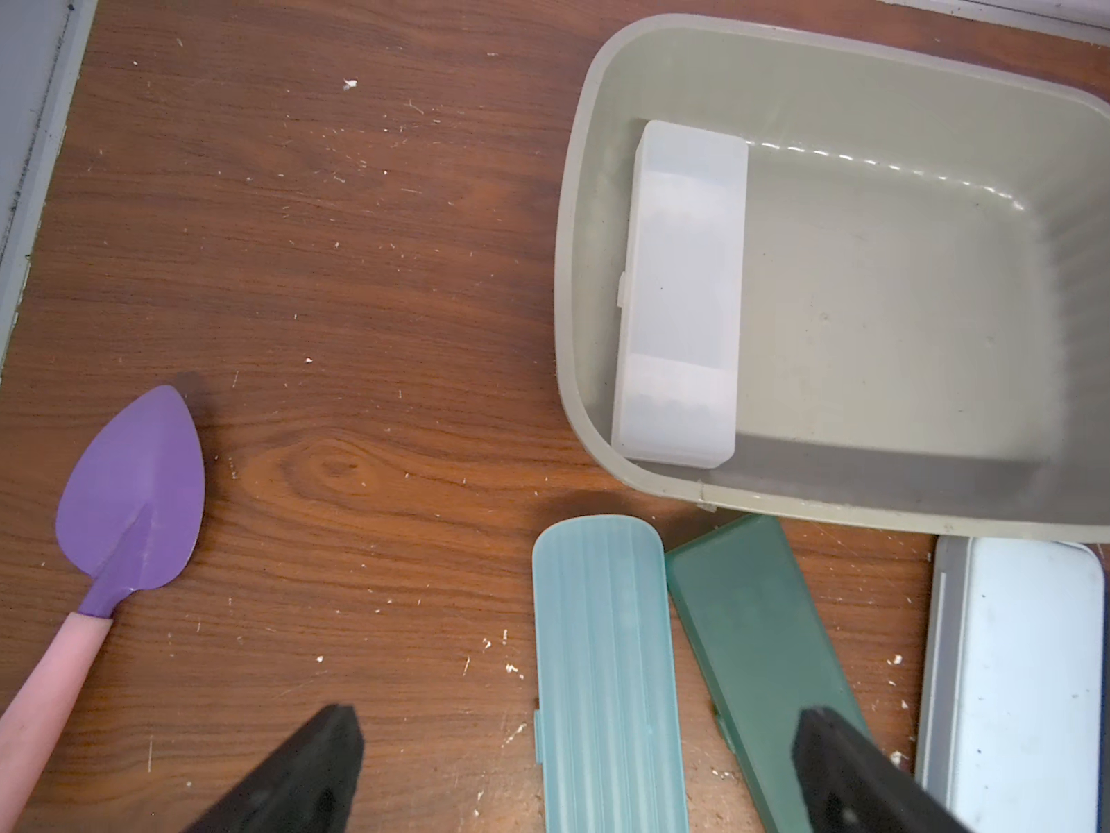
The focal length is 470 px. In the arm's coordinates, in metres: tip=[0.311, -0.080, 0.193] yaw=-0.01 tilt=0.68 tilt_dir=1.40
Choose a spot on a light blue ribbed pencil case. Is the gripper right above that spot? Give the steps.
Light blue ribbed pencil case: at (606, 718)
Spot straight below the gripper: (537, 602)
Error right in the picture ≈ 0.038 m
Error up in the picture ≈ -0.056 m
Picture right, in the arm's axes = (cos(yaw), sin(yaw)) = (cos(-0.01), sin(-0.01)) = (1.000, -0.010)
Picture up, in the arm's axes = (-sin(yaw), cos(yaw)) = (0.010, 1.000)
Move = error right × picture right + error up × picture up = 0.038 × (1.000, -0.010) + (-0.056) × (0.010, 1.000) = (0.037, -0.056) m
New position = tip + move = (0.311, -0.080) + (0.037, -0.056) = (0.348, -0.136) m
Length of the move = √(0.037² + (-0.056)²) = 0.067 m
Lined up (within 0.02 m)? 0.067 ≥ 0.02, so no
